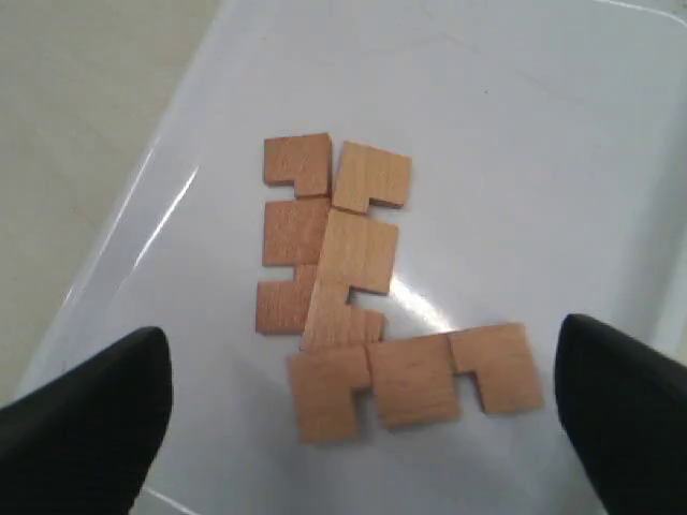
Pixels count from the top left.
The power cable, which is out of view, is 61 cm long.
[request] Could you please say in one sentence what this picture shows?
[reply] The picture shows flat brown wooden pieces lying in a smooth white tray-like container, with two dark gripper fingers at the lower edges.
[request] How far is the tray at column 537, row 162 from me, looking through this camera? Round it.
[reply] 7 in.
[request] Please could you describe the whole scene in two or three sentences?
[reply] Several flat, blocky wooden pieces in shades of brown lie close together on a shiny white surface with raised edges, like a tray. Two dark, blurry gripper fingers reach in from the lower left and lower right. A beige surface is visible beyond the tray at the upper left.
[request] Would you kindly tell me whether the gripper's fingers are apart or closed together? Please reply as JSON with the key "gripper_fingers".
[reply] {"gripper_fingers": "apart"}
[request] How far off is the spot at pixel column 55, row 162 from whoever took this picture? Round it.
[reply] 9 in.
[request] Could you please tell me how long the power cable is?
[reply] The power cable is 61 cm long.
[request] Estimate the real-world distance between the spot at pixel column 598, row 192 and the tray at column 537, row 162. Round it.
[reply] 1 in.
